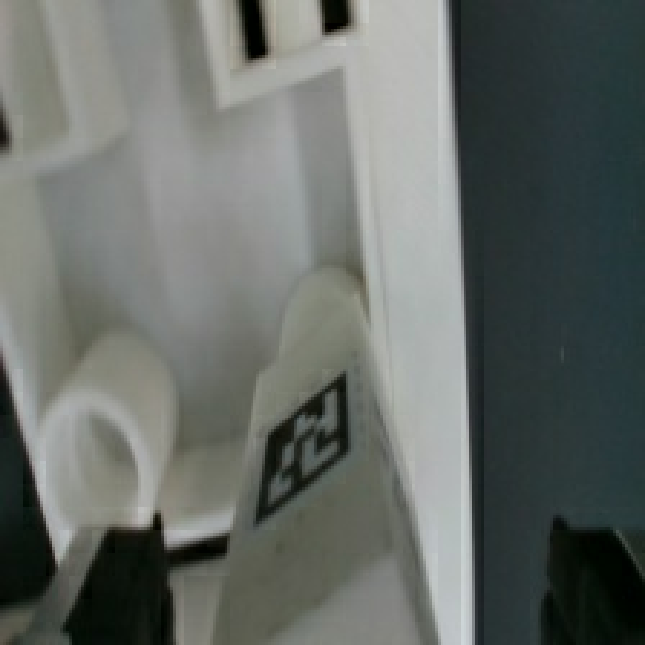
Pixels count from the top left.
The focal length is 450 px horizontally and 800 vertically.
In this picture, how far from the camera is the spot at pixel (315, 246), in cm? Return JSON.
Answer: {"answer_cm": 15}
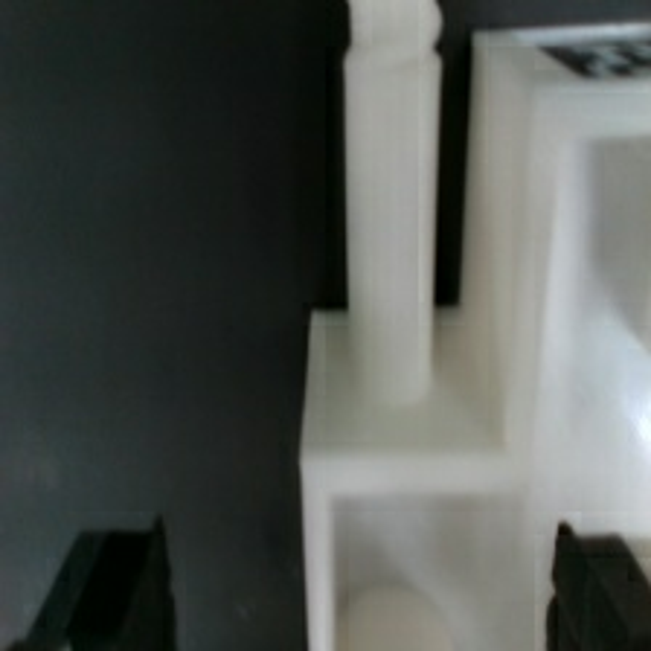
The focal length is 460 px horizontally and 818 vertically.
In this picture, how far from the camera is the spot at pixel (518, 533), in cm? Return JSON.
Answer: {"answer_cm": 11}
